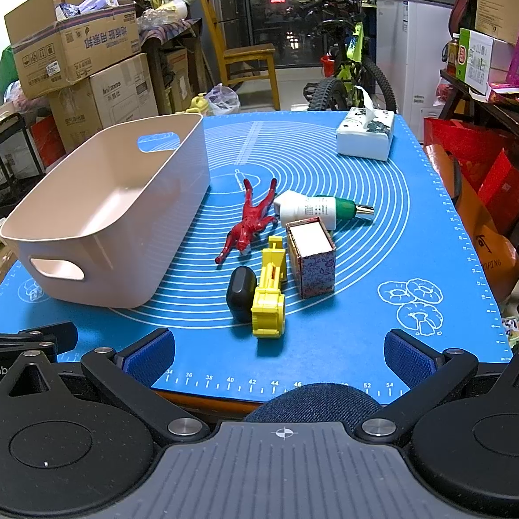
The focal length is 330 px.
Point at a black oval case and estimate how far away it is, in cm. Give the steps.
Location: (241, 293)
Edges: (236, 321), (245, 266)
Size in the image = √((245 - 236)² + (321 - 266)²) = 56 px
Real size ≈ 5.3 cm
Depth = focal length · real size / size in the image = 330 · 5.3 / 56 = 31.2 cm
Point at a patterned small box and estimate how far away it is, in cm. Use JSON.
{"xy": [312, 257], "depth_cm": 29.8}
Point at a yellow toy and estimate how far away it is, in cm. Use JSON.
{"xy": [271, 295], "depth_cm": 28.5}
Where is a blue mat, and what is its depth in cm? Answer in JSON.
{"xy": [374, 343], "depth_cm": 28.9}
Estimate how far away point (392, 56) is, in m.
1.446
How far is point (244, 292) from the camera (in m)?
0.292
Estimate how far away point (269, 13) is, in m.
2.579
